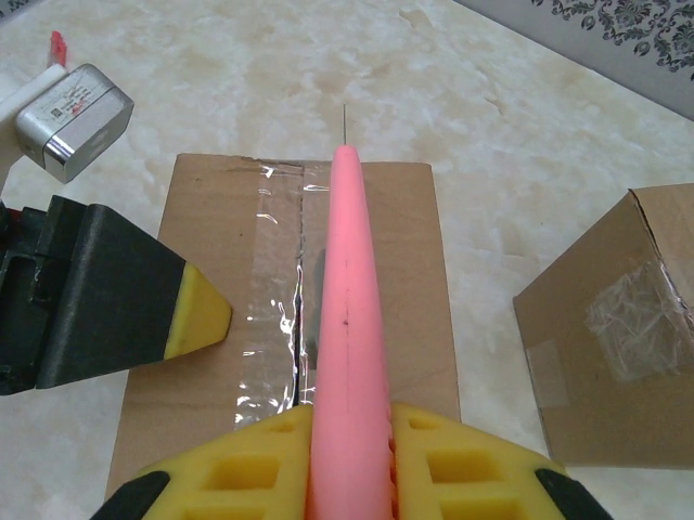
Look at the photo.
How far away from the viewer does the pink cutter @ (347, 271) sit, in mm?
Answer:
About 93 millimeters.
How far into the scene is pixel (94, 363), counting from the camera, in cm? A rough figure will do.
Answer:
About 13 centimeters.
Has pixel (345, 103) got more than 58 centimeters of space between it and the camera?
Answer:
No.
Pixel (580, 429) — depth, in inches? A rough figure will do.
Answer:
About 11 inches.
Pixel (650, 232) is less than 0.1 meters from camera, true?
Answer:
No.
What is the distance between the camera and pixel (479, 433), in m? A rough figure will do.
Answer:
About 0.08 meters.
